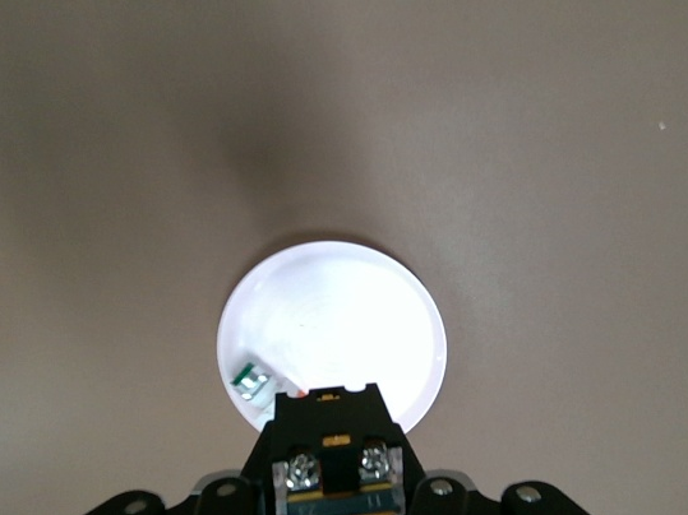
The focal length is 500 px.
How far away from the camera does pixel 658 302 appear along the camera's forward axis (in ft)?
1.283

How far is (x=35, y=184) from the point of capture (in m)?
0.407

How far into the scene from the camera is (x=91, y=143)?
1.306 ft

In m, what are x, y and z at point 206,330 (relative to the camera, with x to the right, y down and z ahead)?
(-0.116, 0.062, 0.421)

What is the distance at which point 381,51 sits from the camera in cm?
37.1

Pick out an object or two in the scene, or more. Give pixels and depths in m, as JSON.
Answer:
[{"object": "orange switch", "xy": [329, 437], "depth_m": 0.120}]

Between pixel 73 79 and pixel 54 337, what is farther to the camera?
pixel 54 337

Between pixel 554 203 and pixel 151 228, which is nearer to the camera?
pixel 554 203

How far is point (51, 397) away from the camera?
0.441m

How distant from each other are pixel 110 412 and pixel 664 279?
0.485 meters

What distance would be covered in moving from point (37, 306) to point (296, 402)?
0.376 metres

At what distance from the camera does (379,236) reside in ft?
1.302

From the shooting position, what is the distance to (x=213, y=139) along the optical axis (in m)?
0.392

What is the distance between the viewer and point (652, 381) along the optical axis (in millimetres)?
403

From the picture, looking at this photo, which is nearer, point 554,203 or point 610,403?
point 554,203

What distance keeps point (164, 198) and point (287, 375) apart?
17.7 cm

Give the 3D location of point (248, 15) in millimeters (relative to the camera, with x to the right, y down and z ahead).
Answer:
(-71, -180, 373)

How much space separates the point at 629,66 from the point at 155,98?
1.186 feet
